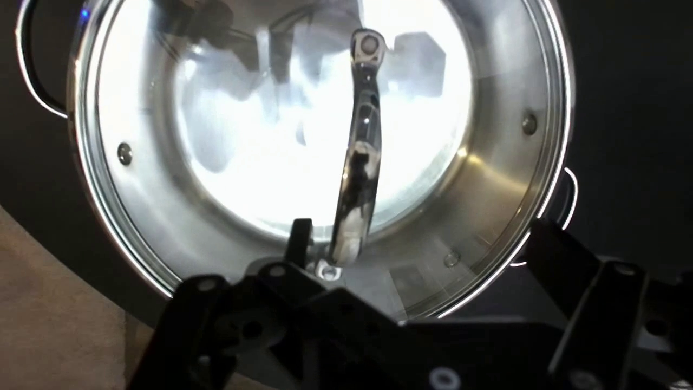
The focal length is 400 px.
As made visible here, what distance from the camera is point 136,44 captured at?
0.703 feet

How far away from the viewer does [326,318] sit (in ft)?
0.289

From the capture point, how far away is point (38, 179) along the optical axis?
303mm

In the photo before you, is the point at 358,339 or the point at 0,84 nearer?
the point at 358,339

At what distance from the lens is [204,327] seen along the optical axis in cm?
9.1

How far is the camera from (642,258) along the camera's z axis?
39.5 centimetres

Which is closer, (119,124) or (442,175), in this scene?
(119,124)

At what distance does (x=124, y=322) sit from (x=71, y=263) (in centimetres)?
108.3

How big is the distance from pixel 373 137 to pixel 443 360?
0.303ft

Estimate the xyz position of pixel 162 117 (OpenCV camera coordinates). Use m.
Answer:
(-0.131, -0.055, 0.279)

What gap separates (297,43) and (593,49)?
9.03 inches

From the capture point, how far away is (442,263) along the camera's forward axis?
282 mm

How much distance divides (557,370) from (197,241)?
241 mm

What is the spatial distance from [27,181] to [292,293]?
1.001 feet

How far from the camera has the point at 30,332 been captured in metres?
1.228

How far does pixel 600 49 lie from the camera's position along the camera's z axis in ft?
1.021

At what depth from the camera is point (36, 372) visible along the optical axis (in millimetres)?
1293

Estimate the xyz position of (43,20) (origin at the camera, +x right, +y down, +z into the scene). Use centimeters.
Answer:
(-20.2, -11.7, 26.4)

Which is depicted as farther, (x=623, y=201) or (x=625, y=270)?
(x=623, y=201)

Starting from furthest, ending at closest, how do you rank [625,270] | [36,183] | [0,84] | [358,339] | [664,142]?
[664,142] → [36,183] → [0,84] → [625,270] → [358,339]

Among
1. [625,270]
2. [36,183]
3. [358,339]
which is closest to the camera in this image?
[358,339]

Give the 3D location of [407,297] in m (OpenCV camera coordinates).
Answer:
(0.040, 0.068, 0.269)

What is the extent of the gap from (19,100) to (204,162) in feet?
0.427
